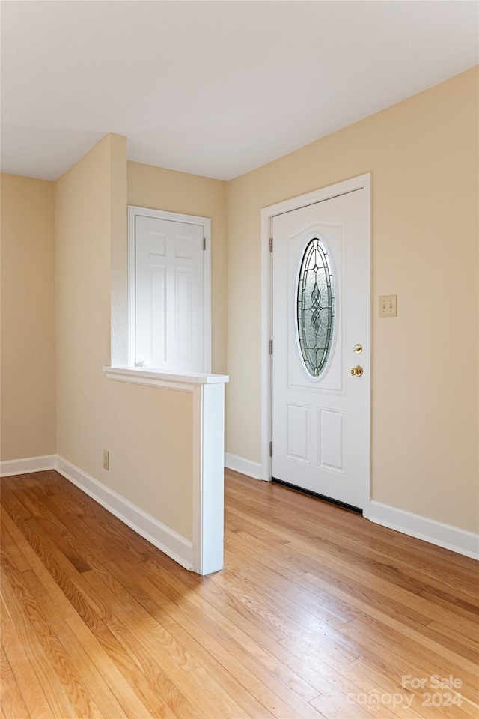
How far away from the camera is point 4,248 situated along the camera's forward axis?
4.12 m

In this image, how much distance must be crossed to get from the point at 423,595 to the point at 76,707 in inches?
56.6

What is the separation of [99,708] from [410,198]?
8.91ft

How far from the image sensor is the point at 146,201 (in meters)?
3.99

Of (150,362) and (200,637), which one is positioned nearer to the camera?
(200,637)

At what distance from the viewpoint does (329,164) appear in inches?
133

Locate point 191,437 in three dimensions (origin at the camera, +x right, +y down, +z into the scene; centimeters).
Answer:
(-23, 38, 248)

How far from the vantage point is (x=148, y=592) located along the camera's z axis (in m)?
2.23

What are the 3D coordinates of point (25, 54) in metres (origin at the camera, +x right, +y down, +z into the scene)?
(-1.01, -1.44, 2.42)

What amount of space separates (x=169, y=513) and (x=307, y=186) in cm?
235

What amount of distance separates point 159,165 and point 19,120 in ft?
3.76

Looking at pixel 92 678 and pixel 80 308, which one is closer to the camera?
pixel 92 678

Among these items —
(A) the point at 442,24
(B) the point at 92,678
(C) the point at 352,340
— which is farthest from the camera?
(C) the point at 352,340

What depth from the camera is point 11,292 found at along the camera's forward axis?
4.16 m

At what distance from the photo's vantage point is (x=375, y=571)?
2426 mm

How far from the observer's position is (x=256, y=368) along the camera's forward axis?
161 inches

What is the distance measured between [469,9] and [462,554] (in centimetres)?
247

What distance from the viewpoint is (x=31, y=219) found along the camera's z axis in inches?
167

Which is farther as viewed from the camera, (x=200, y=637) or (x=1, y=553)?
(x=1, y=553)

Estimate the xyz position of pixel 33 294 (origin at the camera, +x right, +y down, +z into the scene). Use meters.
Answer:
(-1.72, -0.54, 4.26)

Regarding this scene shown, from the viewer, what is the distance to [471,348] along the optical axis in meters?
2.56

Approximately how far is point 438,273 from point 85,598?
2.32 metres

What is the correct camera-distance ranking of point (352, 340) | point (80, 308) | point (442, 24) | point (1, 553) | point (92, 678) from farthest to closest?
point (80, 308), point (352, 340), point (1, 553), point (442, 24), point (92, 678)
